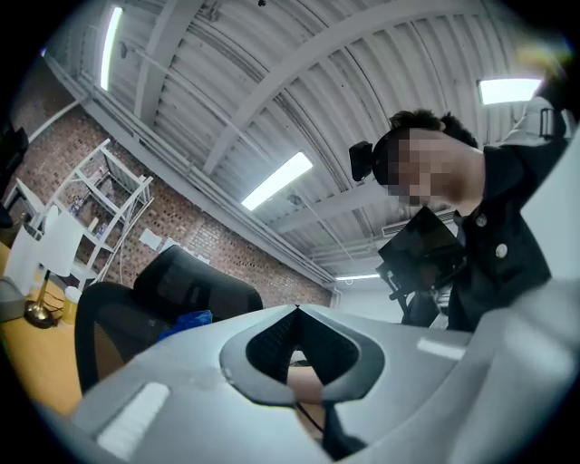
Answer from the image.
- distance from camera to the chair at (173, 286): 0.23 m.
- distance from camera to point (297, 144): 1.55 m.
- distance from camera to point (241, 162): 1.91 m.
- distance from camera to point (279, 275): 3.10 m.
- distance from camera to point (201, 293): 0.30 m.
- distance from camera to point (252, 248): 2.74 m.
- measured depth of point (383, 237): 2.18 m.
